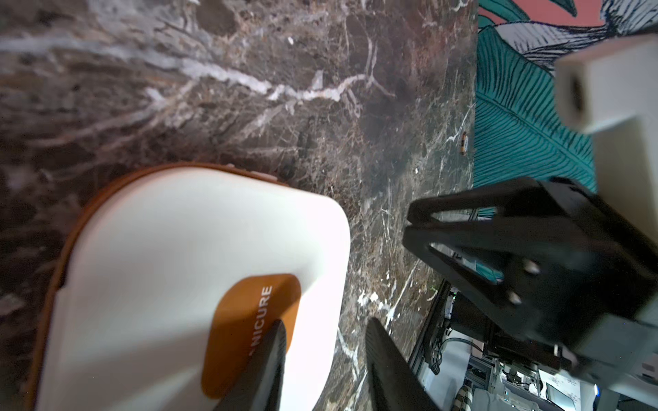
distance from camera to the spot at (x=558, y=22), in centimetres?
39.6 cm.

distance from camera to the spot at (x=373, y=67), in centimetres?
17.5 cm.

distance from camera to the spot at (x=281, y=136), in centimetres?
12.0 cm.

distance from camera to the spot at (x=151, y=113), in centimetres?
7.9 cm.

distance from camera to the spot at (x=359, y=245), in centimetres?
18.5 cm.

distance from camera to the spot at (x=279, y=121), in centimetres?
11.7 cm.

